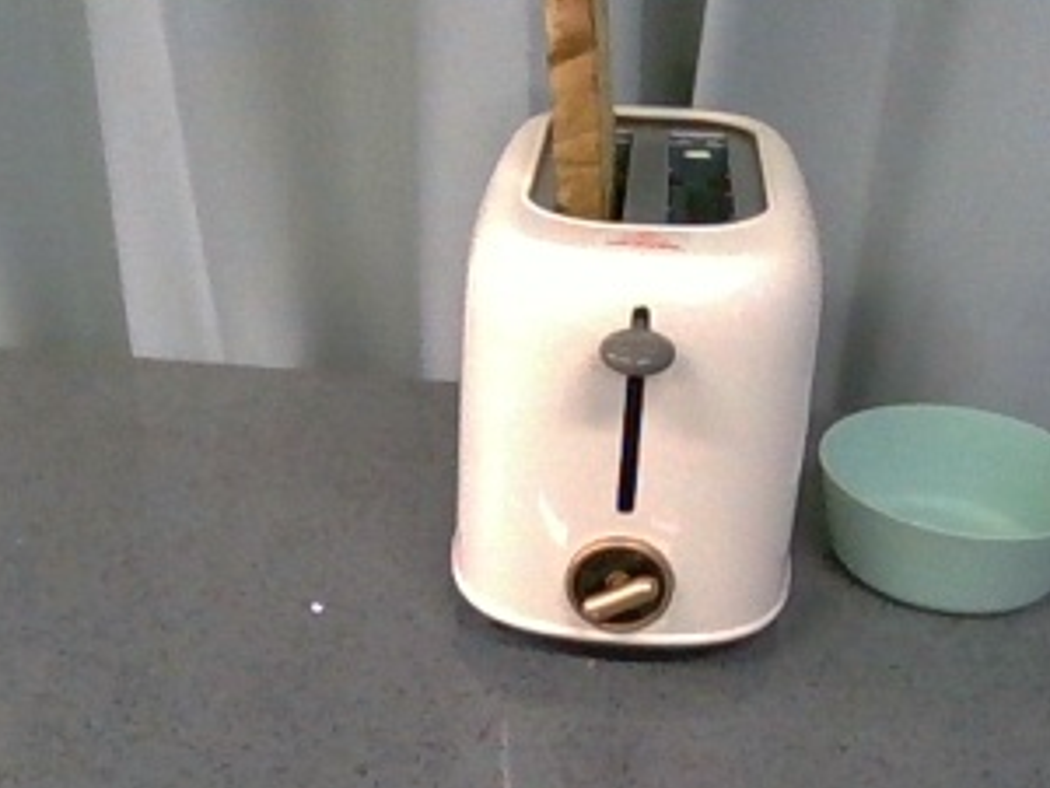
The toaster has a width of 12.2 centimeters.
